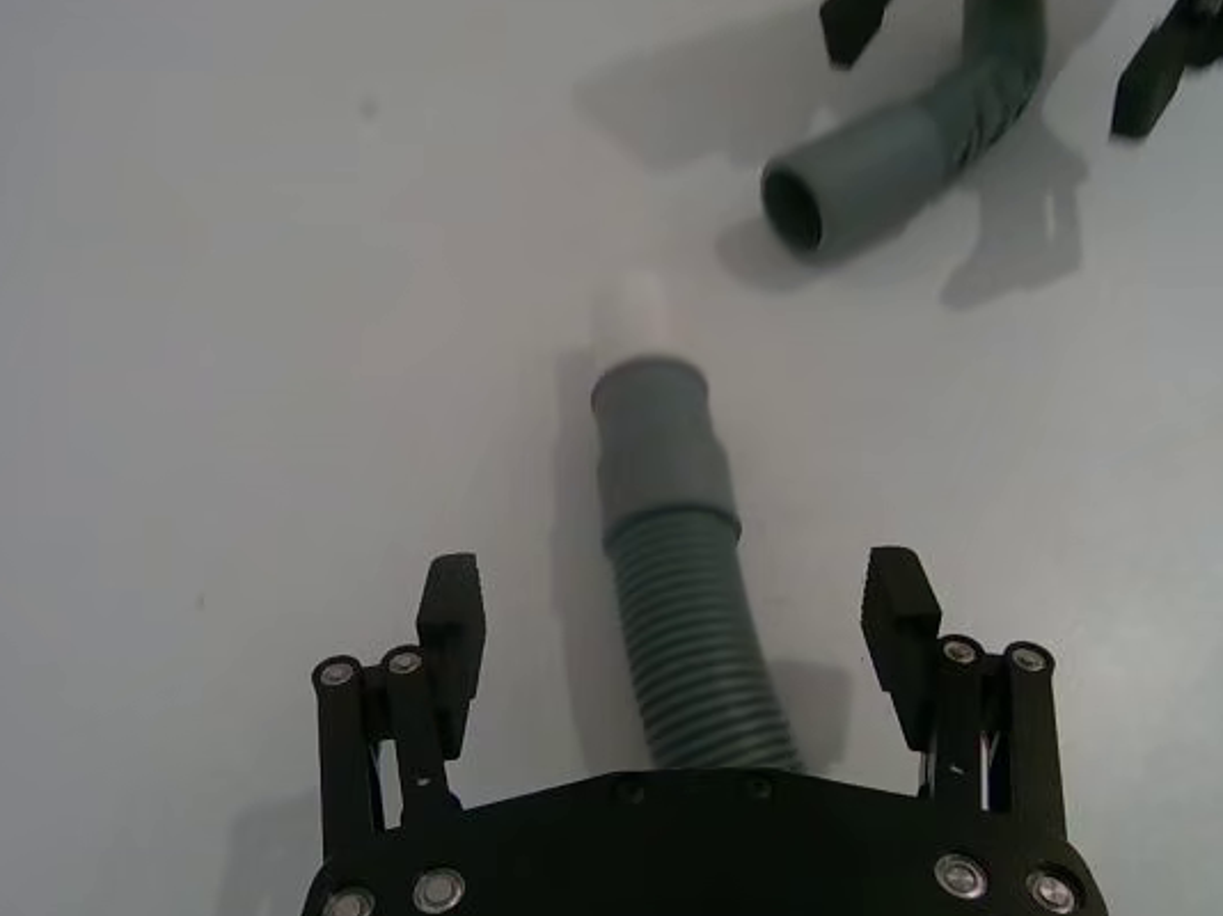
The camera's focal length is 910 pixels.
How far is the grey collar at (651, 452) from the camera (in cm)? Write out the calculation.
Physical span ≈ 2.6 cm
Edge pixels: (598, 456), (719, 447)
Span in pixels = √((719 - 598)² + (456 - 447)²) = 121 px
Distance = focal length · physical span / span in pixels = 910 · 2.6 / 121 = 19.6 cm
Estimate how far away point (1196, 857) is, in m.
0.175
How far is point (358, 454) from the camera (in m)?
0.220
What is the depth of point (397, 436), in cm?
22.3
